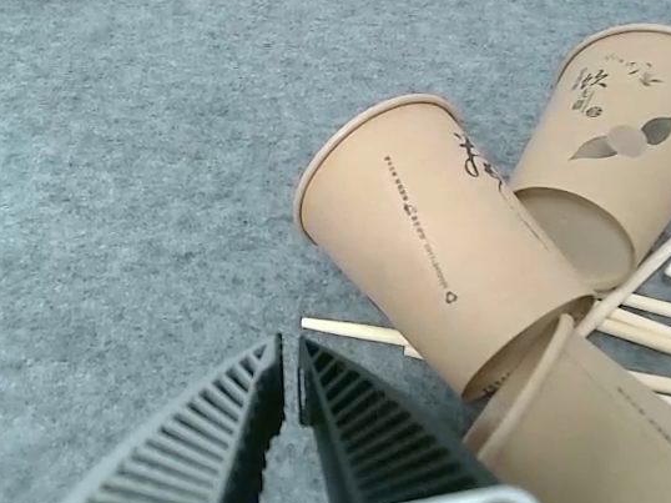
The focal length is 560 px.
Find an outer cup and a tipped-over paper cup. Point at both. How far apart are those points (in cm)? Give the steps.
Outer cup: at (400, 197), depth ~ 17.5 cm
Tipped-over paper cup: at (632, 478), depth ~ 11.8 cm
Offset in the image plane ~ 7.6 cm
Depth offset = 17.5 - 11.8 = 5.7 cm
Total distance = sqrt(offset in the image plane**2 + depth offset**2) = sqrt(7.6**2 + 5.7**2) = 9.5 cm
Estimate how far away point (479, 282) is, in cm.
16.2
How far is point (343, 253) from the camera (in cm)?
19.0
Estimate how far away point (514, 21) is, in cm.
35.0
